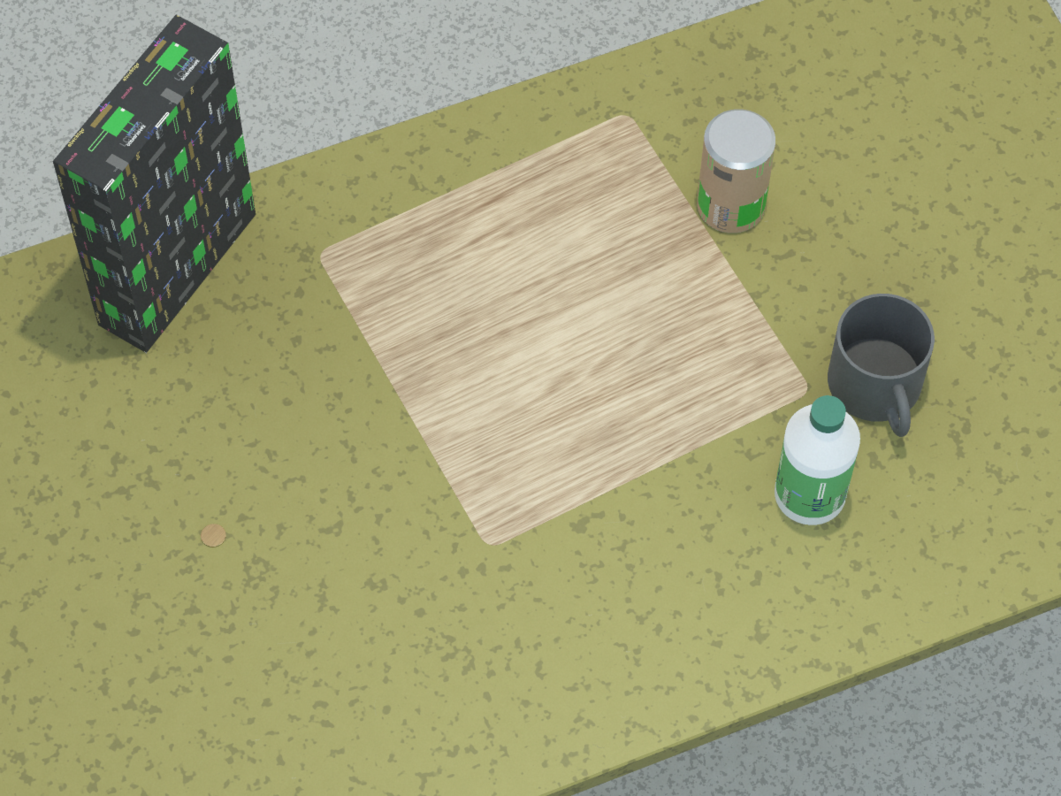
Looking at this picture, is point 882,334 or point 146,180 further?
point 882,334

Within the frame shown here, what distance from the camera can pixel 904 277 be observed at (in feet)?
8.56

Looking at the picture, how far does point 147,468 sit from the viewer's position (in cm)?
251.2

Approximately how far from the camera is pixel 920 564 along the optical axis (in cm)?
247.2

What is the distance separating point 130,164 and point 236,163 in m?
0.21

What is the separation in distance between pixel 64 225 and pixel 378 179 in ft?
3.09

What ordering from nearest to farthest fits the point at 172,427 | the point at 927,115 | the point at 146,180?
the point at 146,180 → the point at 172,427 → the point at 927,115

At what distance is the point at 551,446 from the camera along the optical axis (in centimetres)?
252.5

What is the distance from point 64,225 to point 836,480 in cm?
140.7

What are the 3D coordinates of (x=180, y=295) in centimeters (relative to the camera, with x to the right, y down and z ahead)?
(-32.7, -9.5, 257.1)

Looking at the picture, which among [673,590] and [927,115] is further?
[927,115]

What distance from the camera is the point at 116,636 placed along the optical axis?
243.6 cm

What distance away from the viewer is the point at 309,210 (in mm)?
2640

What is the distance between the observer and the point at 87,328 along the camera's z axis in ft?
8.46

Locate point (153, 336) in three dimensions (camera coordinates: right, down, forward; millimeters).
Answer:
(-351, -57, 2561)

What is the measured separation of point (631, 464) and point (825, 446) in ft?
0.70

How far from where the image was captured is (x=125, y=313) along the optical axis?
98.98 inches

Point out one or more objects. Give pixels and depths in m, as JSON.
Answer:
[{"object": "coin", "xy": [213, 535], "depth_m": 2.479}, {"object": "box", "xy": [158, 182], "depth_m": 2.399}]
